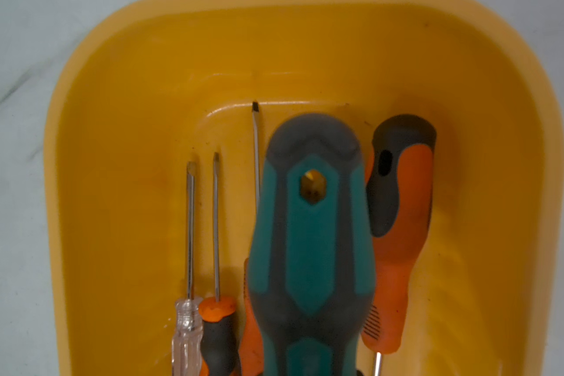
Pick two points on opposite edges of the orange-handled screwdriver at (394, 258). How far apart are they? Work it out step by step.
Real size ≈ 9.9 cm
Endpoints: (388, 353), (404, 114)
Apparent size = √((404 − 388)² + (353 − 114)²) = 240 px
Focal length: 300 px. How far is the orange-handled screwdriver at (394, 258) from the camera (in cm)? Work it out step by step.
Distance = focal length × real size / apparent size = 300 × 9.9 / 240 = 12.4 cm
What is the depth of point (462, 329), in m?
0.127
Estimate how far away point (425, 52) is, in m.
0.098
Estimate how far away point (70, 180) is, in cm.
10.9
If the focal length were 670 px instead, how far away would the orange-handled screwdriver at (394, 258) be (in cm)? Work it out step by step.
Distance = focal length × real size / apparent size = 670 × 9.9 / 240 = 27.6 cm
